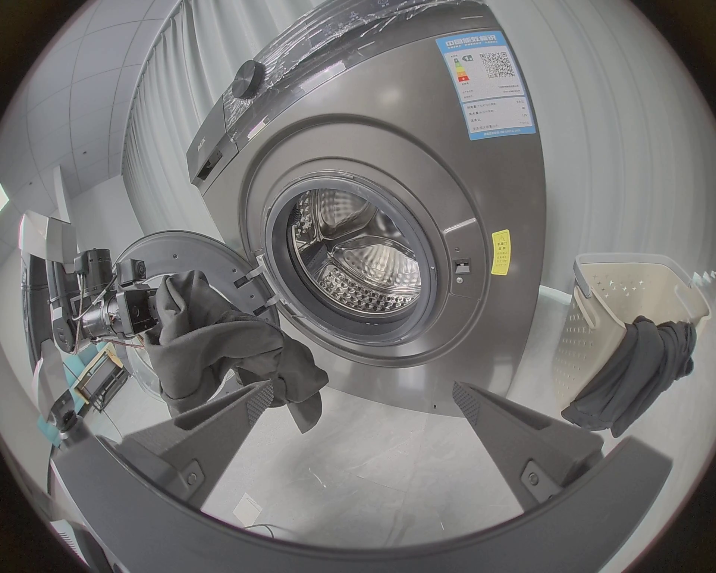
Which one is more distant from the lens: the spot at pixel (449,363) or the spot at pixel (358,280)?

spot at pixel (358,280)

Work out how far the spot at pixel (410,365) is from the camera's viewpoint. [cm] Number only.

36.1

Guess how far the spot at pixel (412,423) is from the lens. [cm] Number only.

46.0

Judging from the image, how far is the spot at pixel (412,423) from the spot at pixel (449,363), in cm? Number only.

28.1

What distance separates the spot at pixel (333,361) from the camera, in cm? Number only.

50.6

